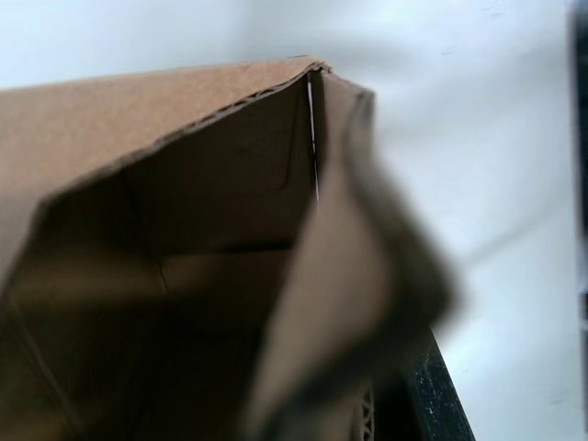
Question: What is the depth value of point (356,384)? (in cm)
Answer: about 7.6 centimeters

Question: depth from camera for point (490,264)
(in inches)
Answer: about 8.2 inches

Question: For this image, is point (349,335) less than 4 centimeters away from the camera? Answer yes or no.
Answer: no

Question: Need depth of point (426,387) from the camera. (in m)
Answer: about 0.062 meters

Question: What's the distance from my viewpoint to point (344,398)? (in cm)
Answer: about 7.6 centimeters

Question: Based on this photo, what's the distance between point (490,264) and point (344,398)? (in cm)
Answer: about 16.7 centimeters

